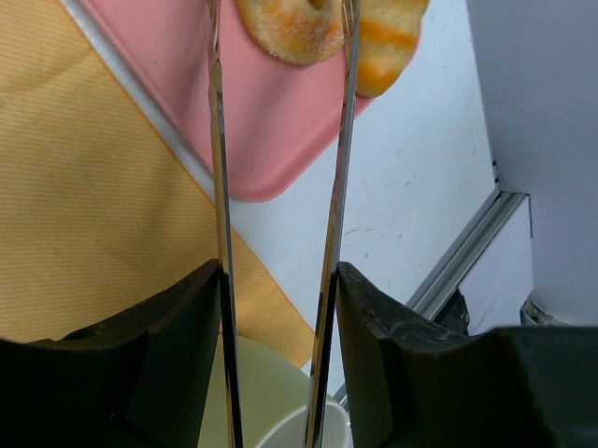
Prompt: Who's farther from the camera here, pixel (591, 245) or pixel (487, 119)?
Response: pixel (591, 245)

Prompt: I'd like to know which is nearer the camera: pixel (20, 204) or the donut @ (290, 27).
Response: pixel (20, 204)

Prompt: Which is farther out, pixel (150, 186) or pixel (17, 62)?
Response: pixel (150, 186)

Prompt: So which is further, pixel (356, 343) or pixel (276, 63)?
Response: pixel (276, 63)

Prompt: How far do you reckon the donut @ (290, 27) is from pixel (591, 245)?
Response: 564 mm

